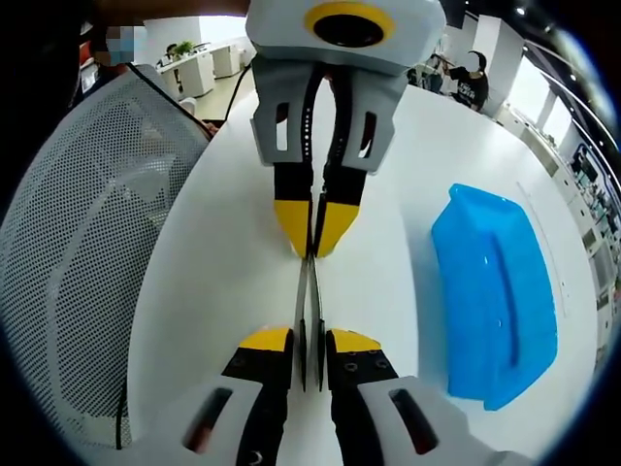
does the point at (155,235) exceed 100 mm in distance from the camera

Yes

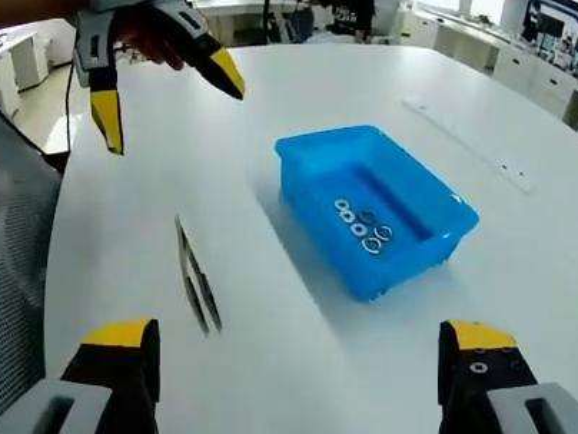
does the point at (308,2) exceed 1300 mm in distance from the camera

Yes

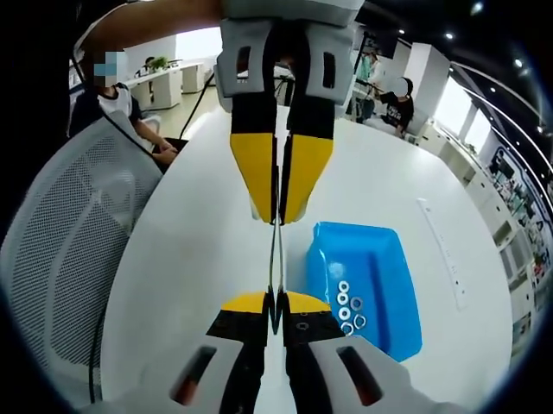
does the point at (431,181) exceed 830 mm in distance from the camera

No

